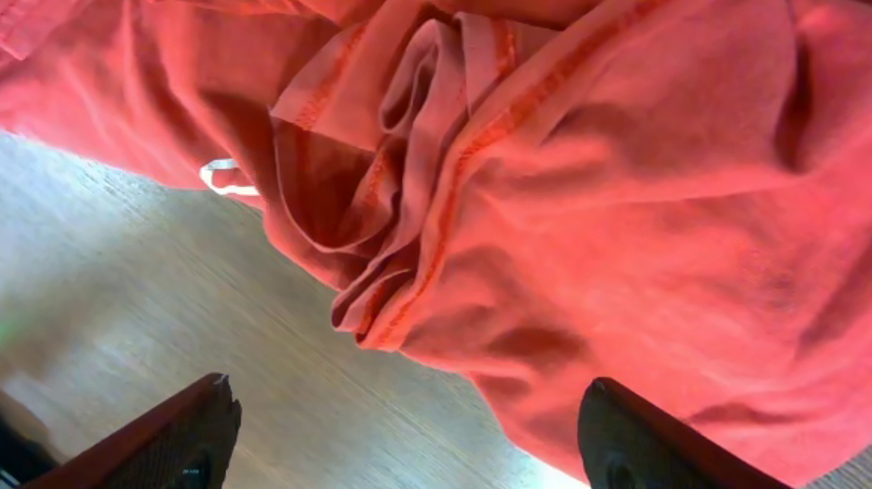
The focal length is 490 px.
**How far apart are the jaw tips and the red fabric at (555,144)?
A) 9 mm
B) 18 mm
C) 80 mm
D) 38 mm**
C

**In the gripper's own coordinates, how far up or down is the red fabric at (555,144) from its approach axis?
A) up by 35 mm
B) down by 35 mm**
A

